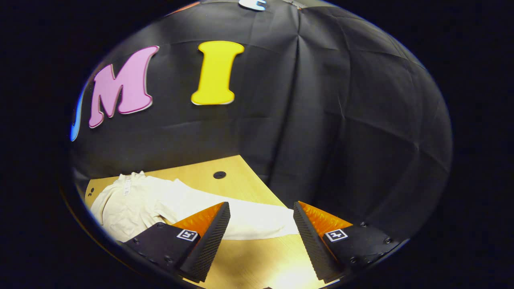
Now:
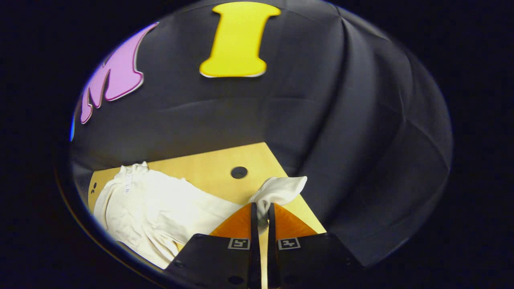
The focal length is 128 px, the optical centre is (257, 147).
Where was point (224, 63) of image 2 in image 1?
[207, 94]
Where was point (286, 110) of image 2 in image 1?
[253, 128]
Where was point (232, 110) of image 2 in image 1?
[213, 129]
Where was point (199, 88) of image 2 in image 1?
[191, 111]
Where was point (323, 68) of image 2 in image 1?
[277, 91]
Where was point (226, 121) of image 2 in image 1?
[209, 136]
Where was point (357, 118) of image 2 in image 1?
[310, 124]
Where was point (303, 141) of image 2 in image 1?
[272, 151]
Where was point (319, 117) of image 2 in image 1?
[281, 130]
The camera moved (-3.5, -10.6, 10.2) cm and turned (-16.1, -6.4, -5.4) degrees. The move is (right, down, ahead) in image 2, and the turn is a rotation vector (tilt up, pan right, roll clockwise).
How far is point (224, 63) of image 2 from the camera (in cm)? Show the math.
Same point in image 1: (207, 94)
Lens distortion: too large to triangulate
Depth ≈ 22.3 cm
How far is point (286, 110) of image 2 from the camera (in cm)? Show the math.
Same point in image 1: (253, 128)
Lens distortion: too large to triangulate
Depth ≈ 38.5 cm
